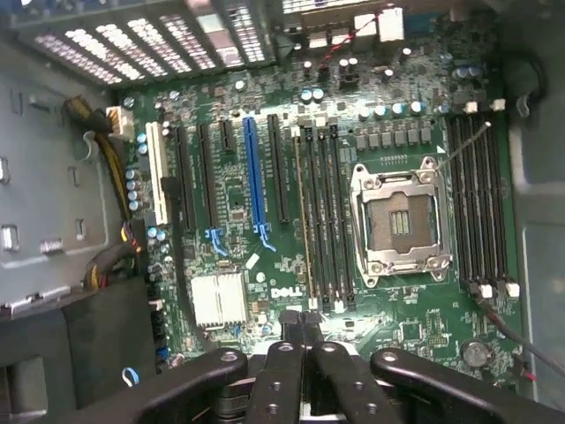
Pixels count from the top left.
* **farther one between point [267, 263] and point [113, 362]:** point [267, 263]
* **point [164, 204] depth value:** 292 mm
* **point [400, 261] depth estimate:** 285 mm
* **measured depth of point [228, 106]:** 298 mm
* **point [199, 177] distance to camera:** 302 mm
* **sensor-to-point [116, 121] distance:** 281 mm
* **spatial distance point [400, 261] to point [113, 362]:** 225 mm
